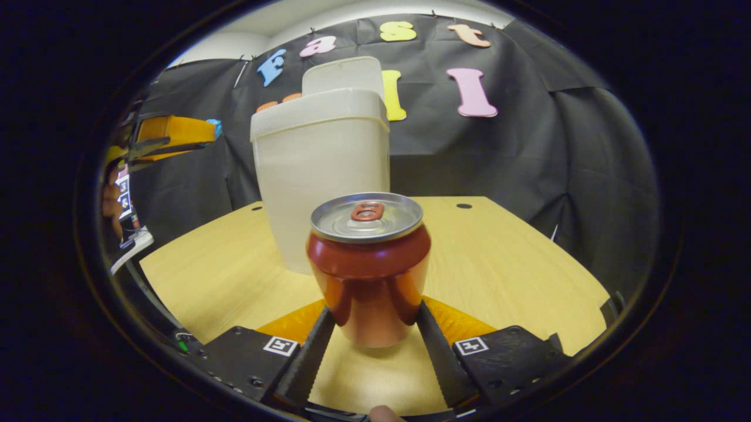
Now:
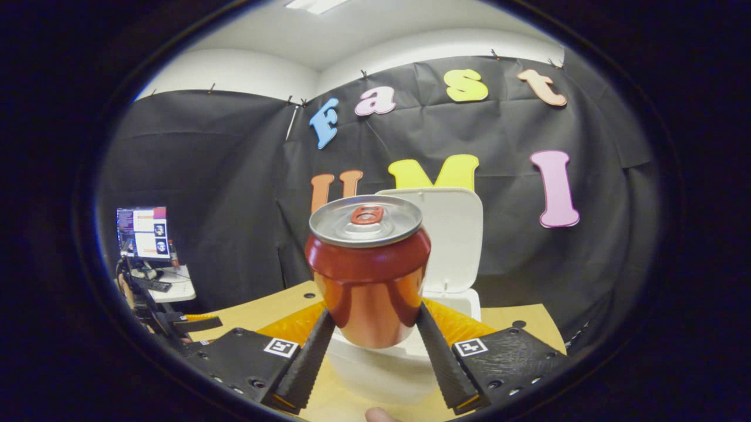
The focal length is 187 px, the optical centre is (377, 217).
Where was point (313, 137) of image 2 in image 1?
[260, 79]
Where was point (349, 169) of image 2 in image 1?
[290, 94]
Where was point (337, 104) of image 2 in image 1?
[285, 52]
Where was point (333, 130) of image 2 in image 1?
[279, 70]
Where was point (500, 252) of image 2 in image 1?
[424, 137]
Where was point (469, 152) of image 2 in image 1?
[393, 69]
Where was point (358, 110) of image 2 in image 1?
[302, 53]
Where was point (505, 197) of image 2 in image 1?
[425, 95]
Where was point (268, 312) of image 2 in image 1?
[218, 227]
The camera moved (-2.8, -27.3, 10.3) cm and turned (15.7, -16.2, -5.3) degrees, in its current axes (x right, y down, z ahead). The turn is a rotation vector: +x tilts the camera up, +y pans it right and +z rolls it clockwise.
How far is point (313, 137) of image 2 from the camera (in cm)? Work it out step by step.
Same point in image 1: (260, 79)
Lens distortion: too large to triangulate
Depth: about 99.1 cm
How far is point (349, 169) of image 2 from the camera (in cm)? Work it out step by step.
Same point in image 1: (290, 94)
Lens distortion: too large to triangulate
Depth: about 85.3 cm
